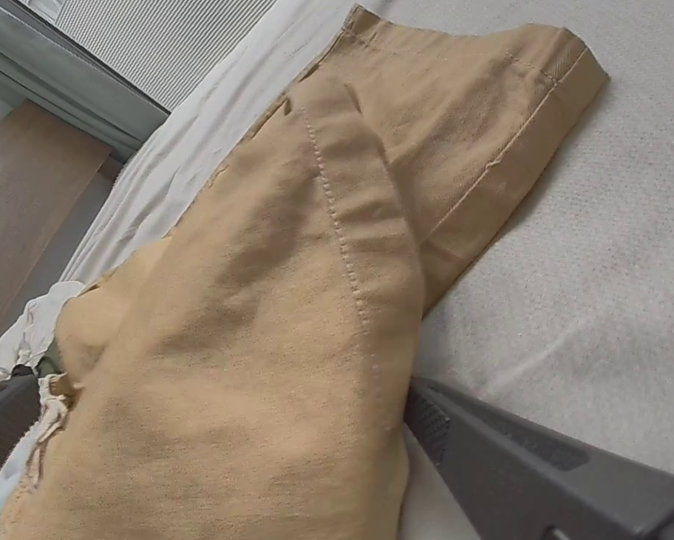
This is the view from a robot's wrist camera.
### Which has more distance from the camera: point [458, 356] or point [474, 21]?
Point [474, 21]

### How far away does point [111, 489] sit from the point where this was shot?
9.0 cm

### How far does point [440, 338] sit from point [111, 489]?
10.8 cm

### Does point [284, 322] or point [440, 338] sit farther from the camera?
Point [440, 338]

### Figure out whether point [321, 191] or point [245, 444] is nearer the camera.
Point [245, 444]

